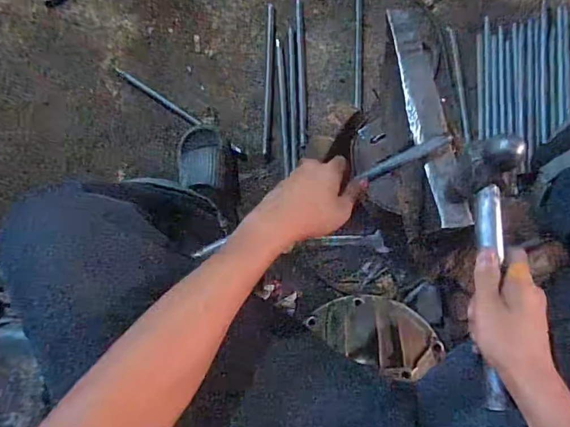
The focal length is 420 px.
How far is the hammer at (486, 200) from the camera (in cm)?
40.5
